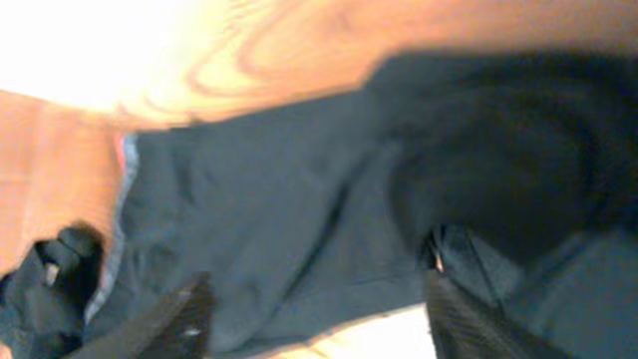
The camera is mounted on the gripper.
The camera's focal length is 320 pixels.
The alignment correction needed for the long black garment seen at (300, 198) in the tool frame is 0.012 meters left and 0.041 meters down.
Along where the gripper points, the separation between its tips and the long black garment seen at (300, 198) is 0.137 meters.
